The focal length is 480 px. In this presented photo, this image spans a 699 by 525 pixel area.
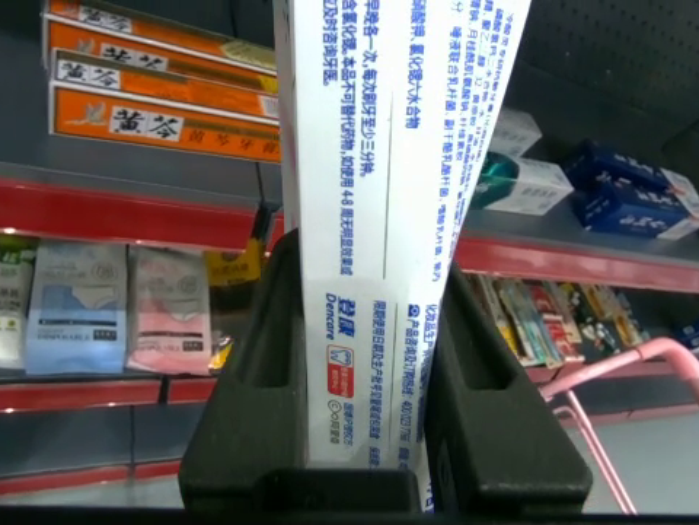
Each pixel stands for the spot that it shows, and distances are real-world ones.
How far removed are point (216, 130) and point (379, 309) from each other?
325 millimetres

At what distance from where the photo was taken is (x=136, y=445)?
37.90 inches

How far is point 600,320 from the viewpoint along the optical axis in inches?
52.00

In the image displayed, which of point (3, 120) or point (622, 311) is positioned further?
point (622, 311)

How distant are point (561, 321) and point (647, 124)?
0.497 meters

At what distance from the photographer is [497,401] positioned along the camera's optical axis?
0.256 ft

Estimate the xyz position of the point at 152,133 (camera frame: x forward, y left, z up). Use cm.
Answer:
(34.9, 14.9, 9.6)

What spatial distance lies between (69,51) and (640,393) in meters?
2.004

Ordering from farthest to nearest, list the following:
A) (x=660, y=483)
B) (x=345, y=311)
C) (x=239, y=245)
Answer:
(x=660, y=483) → (x=239, y=245) → (x=345, y=311)

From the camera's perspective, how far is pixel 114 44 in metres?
0.357

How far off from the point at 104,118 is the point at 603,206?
22.40 inches

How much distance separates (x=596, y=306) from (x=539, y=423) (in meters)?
1.425

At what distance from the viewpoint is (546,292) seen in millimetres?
1236

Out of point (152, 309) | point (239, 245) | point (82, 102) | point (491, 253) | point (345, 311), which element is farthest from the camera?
point (152, 309)

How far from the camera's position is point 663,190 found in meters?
0.715

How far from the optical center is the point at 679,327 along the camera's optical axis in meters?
1.467

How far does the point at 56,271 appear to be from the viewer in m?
0.641

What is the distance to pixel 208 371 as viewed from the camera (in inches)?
27.54

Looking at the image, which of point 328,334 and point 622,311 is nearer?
point 328,334

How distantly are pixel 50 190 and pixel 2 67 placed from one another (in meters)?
0.120

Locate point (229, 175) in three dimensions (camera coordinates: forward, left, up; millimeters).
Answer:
(381, 98, 69)

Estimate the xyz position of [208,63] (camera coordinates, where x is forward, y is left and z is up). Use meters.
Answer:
(0.390, 0.118, 0.165)

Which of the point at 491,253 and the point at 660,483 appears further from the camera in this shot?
the point at 660,483
